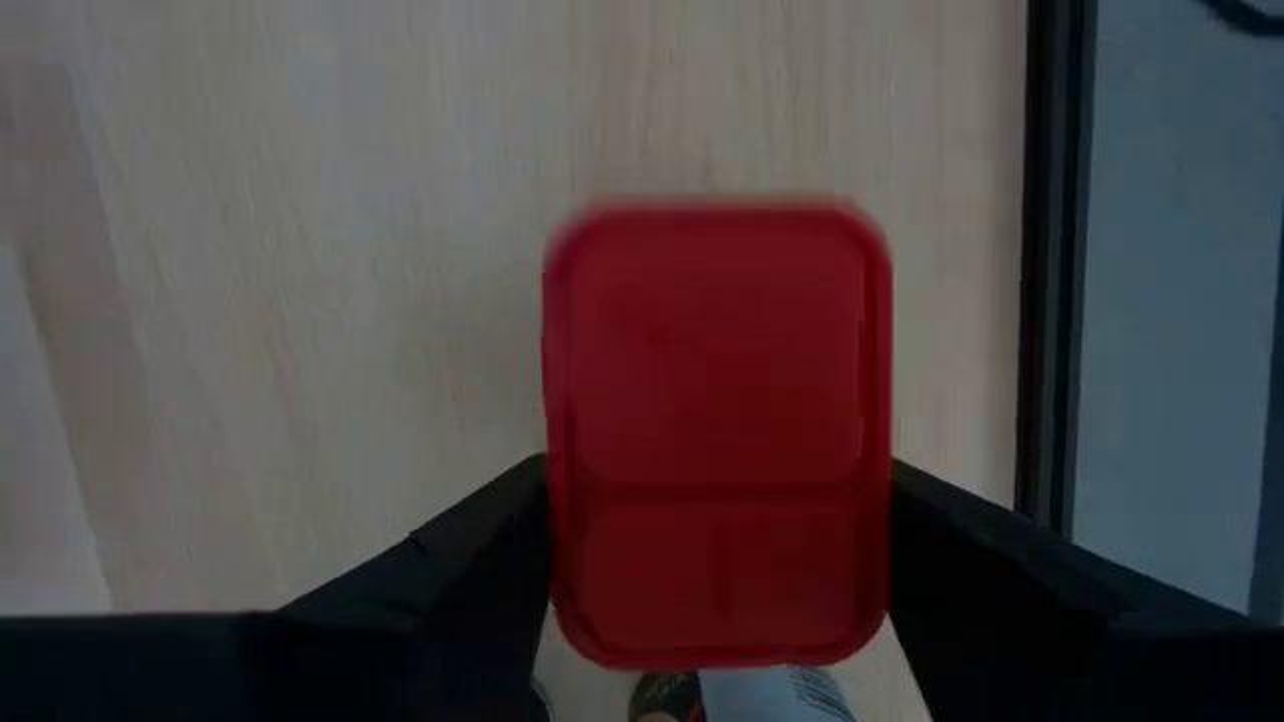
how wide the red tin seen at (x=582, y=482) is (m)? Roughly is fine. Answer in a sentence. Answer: The red tin seen at (x=582, y=482) is approximately 0.05 m in width.
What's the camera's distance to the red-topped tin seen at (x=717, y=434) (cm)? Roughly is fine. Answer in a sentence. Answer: The red-topped tin seen at (x=717, y=434) sits 9 cm from the camera.
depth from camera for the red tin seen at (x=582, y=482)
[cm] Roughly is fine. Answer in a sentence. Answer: The camera sees the red tin seen at (x=582, y=482) at a depth of 9 cm.
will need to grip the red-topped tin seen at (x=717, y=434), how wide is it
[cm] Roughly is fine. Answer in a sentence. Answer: For the red-topped tin seen at (x=717, y=434), the width is 5 cm.
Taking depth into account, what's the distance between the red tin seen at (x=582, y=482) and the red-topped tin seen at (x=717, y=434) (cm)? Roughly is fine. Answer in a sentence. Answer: Going straight from the red tin seen at (x=582, y=482) to the red-topped tin seen at (x=717, y=434) covers 2 cm.
